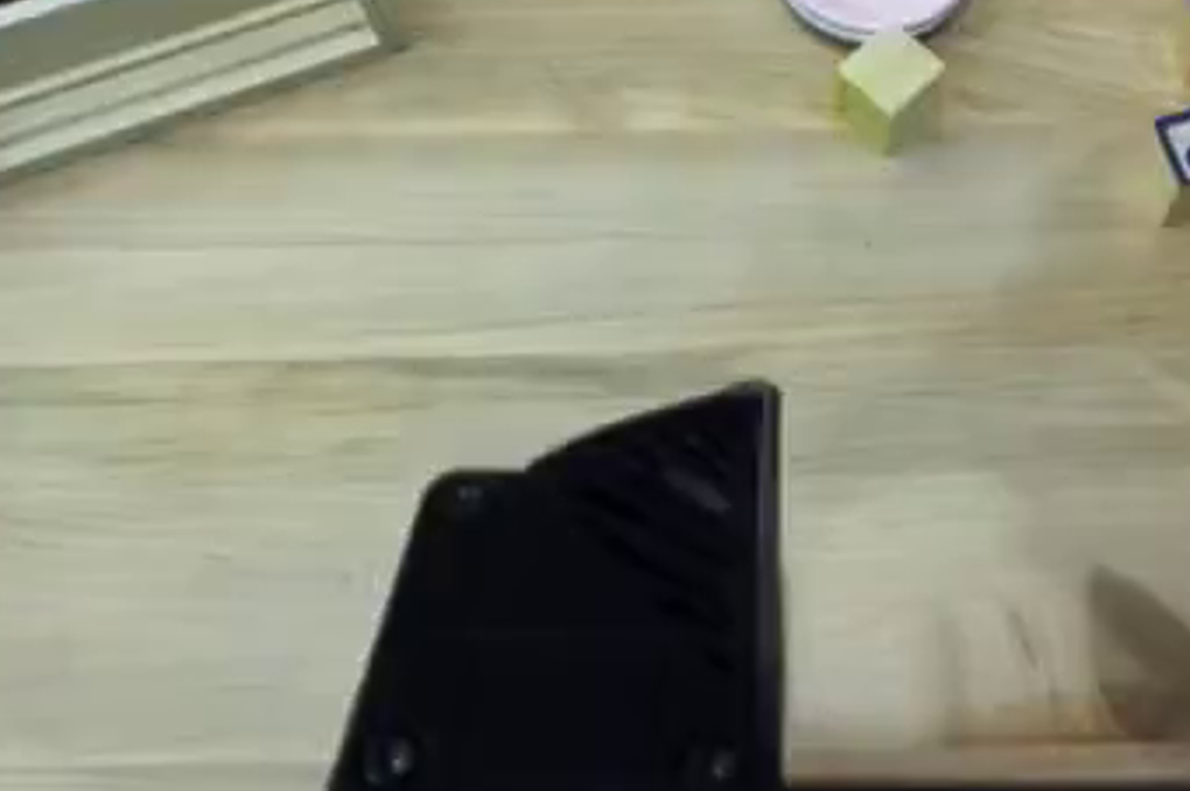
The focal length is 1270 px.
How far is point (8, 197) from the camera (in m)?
0.495
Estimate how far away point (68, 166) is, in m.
0.500
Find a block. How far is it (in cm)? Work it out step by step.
Position in the image: (887, 75)
Endpoints: (879, 152), (895, 34)
Size in the image = √((895 − 879)² + (152 − 34)²) = 119 px
Real size ≈ 4.4 cm
Distance from the camera = focal length × real size ÷ size in the image = 1270 × 4.4 ÷ 119 = 47.0 cm
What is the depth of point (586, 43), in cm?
51.8
